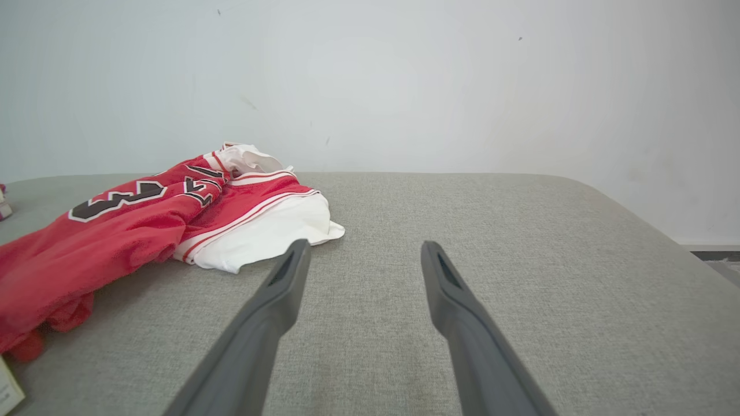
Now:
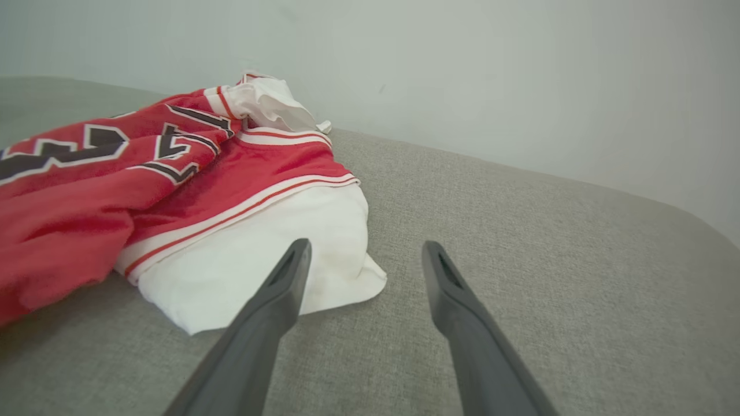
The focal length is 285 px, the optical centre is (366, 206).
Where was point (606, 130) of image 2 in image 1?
[494, 138]
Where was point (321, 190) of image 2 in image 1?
[296, 198]
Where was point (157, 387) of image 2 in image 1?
[221, 303]
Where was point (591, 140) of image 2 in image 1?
[487, 147]
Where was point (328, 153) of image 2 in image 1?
[295, 181]
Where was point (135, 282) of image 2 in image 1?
[191, 261]
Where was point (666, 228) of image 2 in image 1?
[534, 185]
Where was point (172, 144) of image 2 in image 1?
[194, 185]
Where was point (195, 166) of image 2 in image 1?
[211, 196]
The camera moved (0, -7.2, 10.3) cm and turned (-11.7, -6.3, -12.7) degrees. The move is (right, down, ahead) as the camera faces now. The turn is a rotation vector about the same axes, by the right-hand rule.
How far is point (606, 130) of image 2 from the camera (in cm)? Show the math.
Match in image 1: (494, 138)
Lens distortion: too large to triangulate
Depth by eye ≈ 43.3 cm
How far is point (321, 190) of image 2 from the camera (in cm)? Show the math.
Match in image 1: (296, 198)
Lens distortion: small
With the camera's turn undone = (296, 198) rotated by (11.7, 6.3, 12.7) degrees = (337, 128)
Shift in y = 128 - 190 = -62 px
Pixels from centre = 128 - 206 = -78 px
Depth = (focal length · move down - pixels from centre · move ahead) / shift = (285 · (-7.2) - (-78) · 10.3) / (-62) = (-2052 - (-803.4)) / (-62) = -1248.6 / (-62) = 20.1 cm
